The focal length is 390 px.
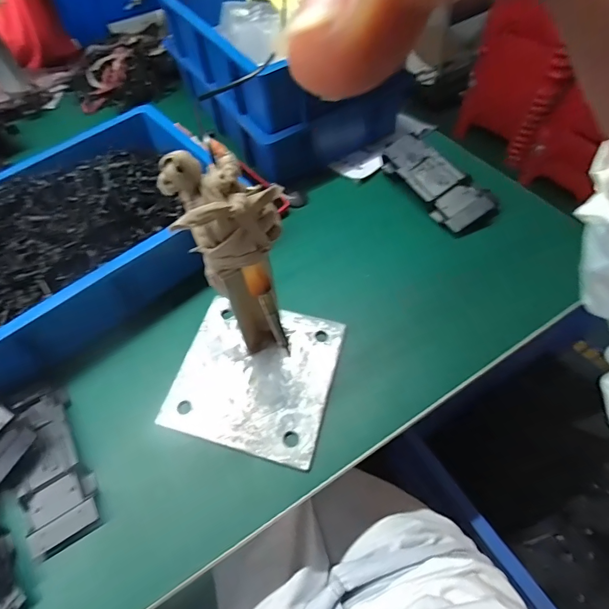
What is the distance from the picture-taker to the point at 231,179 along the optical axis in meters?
0.310

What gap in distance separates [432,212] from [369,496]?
467 mm

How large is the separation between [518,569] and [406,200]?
631 millimetres

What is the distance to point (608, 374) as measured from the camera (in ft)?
0.950

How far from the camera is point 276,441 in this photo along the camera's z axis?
462 millimetres

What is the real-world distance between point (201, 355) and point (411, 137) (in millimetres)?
504

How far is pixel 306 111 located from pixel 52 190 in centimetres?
40.3

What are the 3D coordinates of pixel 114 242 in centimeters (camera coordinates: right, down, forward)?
(-26.8, -8.7, 54.2)

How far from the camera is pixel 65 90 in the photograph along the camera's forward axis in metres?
0.932

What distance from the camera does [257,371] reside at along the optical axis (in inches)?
20.14

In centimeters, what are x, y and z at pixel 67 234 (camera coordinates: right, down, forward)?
(-32.5, -9.6, 52.4)

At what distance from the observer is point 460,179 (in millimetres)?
629

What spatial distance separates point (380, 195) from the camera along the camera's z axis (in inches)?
29.04

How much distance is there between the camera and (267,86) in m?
0.581

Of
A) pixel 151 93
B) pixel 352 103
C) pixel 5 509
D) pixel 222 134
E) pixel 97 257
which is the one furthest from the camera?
pixel 151 93

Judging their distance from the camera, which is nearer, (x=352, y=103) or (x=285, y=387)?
(x=285, y=387)

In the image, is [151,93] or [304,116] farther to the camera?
[151,93]

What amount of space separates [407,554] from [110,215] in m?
0.590

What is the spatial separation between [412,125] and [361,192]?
149mm

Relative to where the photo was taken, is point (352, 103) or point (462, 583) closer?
point (462, 583)

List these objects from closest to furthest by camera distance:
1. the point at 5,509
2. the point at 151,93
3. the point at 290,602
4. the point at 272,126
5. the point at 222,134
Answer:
the point at 5,509, the point at 290,602, the point at 272,126, the point at 222,134, the point at 151,93

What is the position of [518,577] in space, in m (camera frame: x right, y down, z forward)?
(0.339, 0.434, 0.650)

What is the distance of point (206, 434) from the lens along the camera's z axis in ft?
1.530
